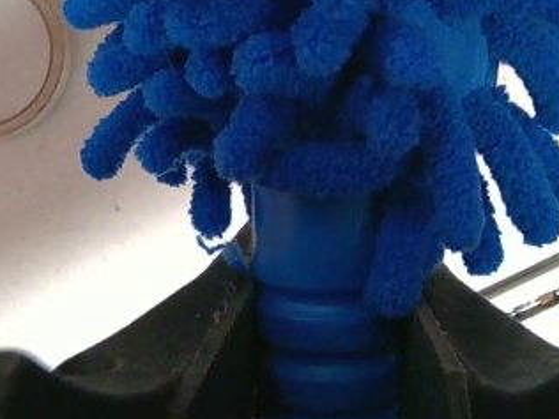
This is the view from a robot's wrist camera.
What's the distance from my viewpoint to pixel (492, 20)?
=> 10.3cm.
Please determine whether pixel (32, 52) is closer to the camera than pixel (487, 89).
=> No.
If I'm looking through this camera, how far away is pixel (257, 396)?
=> 11.5cm.
please estimate depth for pixel (345, 135)
=> 9.9cm.
How far is pixel (535, 195) from me, looking through this camera?
=> 9.7cm.
Report the depth value at pixel (342, 352).
=> 11.0cm.
